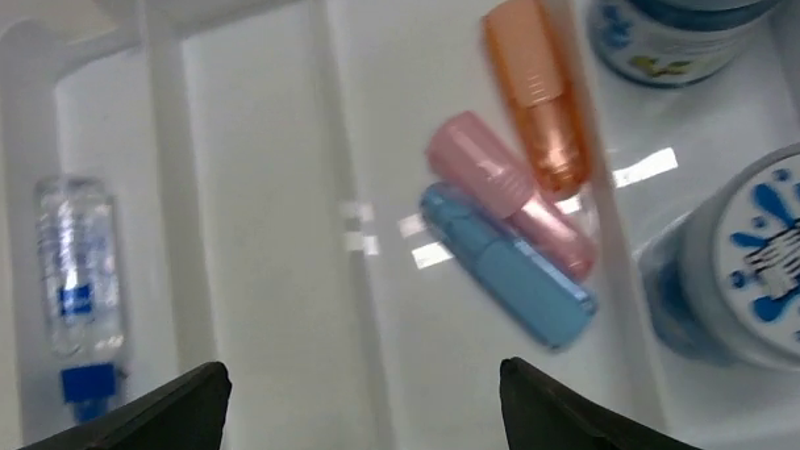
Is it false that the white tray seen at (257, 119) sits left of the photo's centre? no
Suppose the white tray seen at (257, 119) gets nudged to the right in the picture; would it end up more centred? yes
